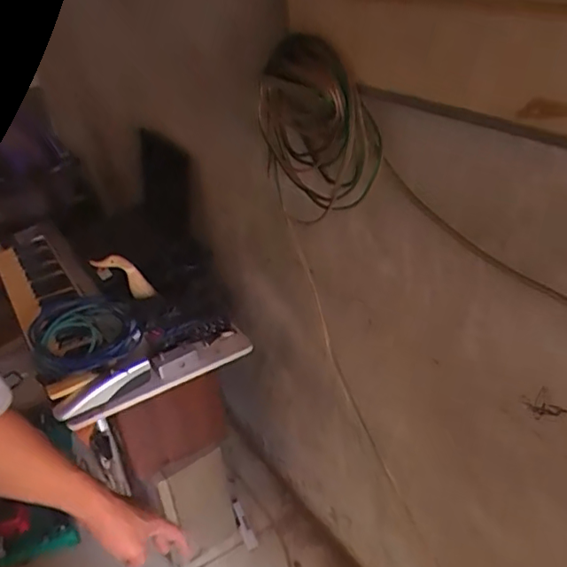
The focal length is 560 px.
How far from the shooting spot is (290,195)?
85.3 cm

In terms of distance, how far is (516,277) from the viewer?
58.7cm

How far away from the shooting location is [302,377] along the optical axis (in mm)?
1202

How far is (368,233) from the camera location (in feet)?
2.585

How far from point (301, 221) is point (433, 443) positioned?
0.407 metres

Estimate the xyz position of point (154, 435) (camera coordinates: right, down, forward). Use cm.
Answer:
(-28.9, 34.0, 125.5)

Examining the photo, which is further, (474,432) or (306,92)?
(474,432)

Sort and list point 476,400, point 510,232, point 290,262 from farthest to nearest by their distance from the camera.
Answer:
point 290,262 > point 476,400 > point 510,232

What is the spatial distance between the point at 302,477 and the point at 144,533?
2.810 feet

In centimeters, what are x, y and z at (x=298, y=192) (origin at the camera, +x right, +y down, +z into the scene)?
(2.2, -13.6, 83.9)

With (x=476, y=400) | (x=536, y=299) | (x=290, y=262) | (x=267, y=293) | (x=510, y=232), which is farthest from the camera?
(x=267, y=293)

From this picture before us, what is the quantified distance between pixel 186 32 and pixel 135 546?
100.0 cm

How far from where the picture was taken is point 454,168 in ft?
2.107

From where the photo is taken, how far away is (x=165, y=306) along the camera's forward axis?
1.194 metres

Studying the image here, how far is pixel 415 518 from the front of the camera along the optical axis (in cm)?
101.0

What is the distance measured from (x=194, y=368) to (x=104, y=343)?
190 millimetres

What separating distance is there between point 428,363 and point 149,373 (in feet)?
1.835

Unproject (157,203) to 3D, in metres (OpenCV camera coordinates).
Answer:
(-0.340, -0.216, 1.510)

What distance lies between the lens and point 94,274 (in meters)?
1.313

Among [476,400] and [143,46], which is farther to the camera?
[143,46]

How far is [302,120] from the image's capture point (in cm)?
78.3

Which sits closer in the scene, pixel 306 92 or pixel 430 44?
pixel 430 44

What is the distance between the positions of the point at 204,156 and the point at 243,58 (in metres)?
0.298
